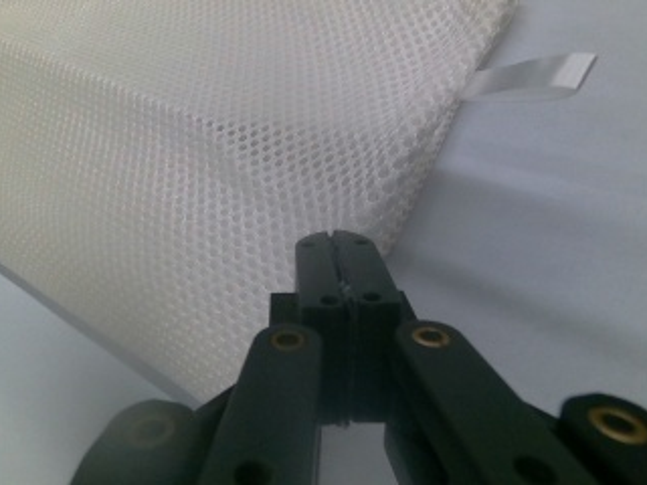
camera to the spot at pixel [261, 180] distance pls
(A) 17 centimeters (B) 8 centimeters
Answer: (A)
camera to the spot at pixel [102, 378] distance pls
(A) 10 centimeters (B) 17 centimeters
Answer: (B)
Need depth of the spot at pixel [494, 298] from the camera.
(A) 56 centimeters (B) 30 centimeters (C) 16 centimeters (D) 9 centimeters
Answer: (C)
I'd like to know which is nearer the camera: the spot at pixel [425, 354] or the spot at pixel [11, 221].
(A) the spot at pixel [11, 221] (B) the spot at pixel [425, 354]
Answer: (B)
